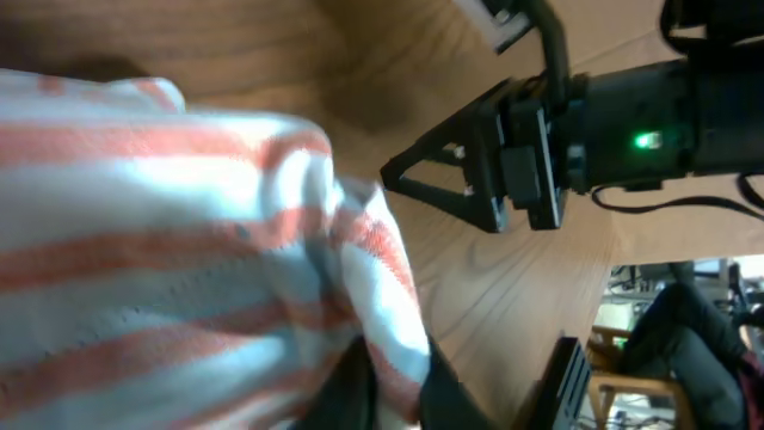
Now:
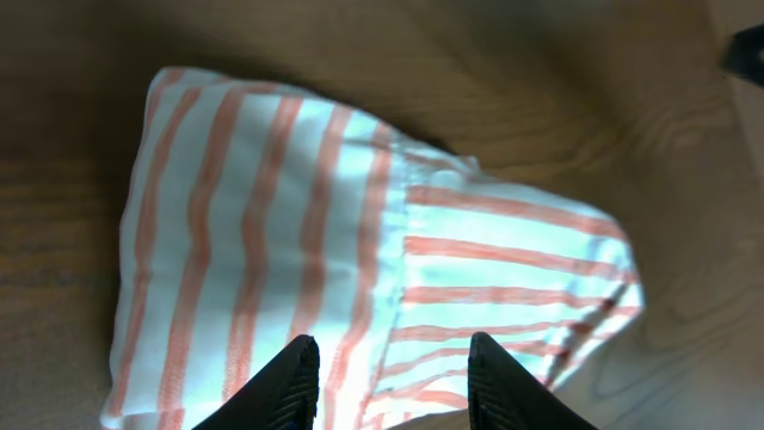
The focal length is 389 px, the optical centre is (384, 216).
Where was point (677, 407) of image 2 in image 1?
[515, 315]
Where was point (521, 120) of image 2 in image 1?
[281, 18]
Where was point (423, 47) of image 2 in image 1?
out of view
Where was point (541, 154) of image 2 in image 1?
[320, 65]
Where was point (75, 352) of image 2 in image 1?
out of view
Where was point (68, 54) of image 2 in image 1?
out of view
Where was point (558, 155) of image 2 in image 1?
[345, 65]
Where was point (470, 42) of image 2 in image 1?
out of view
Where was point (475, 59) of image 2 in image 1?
out of view
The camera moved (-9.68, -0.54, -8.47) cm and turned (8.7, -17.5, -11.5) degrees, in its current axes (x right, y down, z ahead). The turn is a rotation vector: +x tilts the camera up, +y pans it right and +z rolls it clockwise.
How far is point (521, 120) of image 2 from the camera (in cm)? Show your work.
In image 1: (281, 18)
Lens distortion: small
With the camera's turn undone = (281, 18) rotated by (-8.7, 17.5, 11.5) degrees = (436, 87)
Disparity in x = 436 − 521 = -85 px
Pixels from centre = 436 − 384 = 52 px
Depth = (focal length × move right − pixels from centre × move ahead) ÷ disparity = (389 × (-9.68) − 52 × (-8.47)) ÷ (-85) = (-3765.52 − (-440.44)) ÷ (-85) = -3325.08 ÷ (-85) = 39.1 cm
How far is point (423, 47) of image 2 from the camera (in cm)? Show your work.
In image 1: out of view, so can't triangulate
Depth by eye ≈ 34.1 cm
